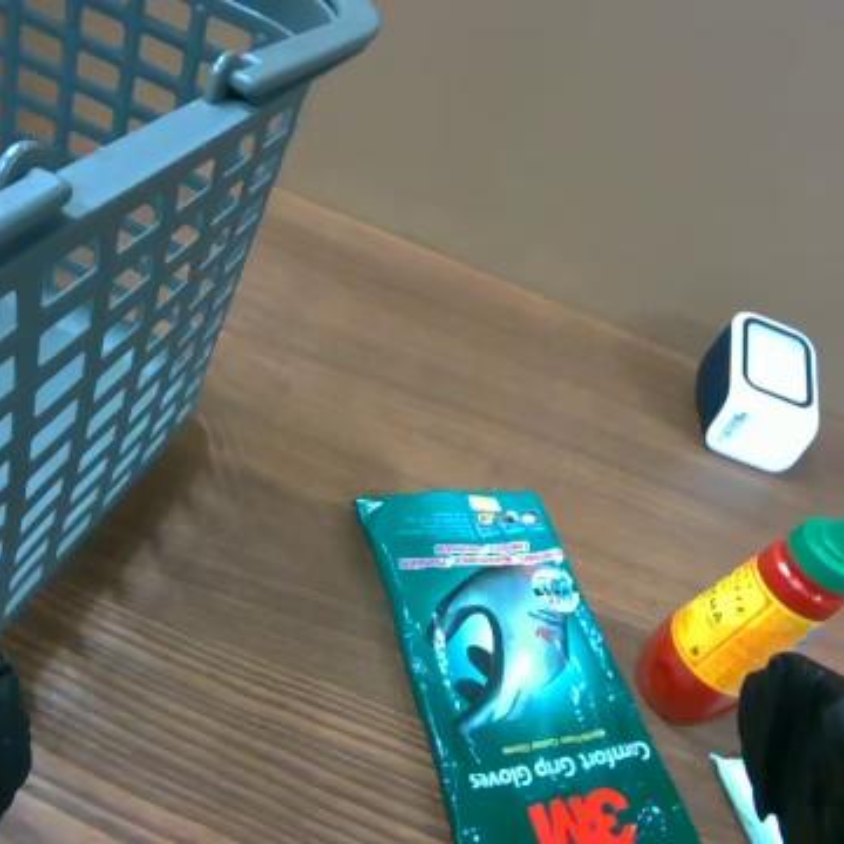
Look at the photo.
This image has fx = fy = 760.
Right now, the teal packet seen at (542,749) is 34.6 cm from the gripper tips.
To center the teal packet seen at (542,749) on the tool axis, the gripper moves 7.7 cm right and 26.0 cm down.
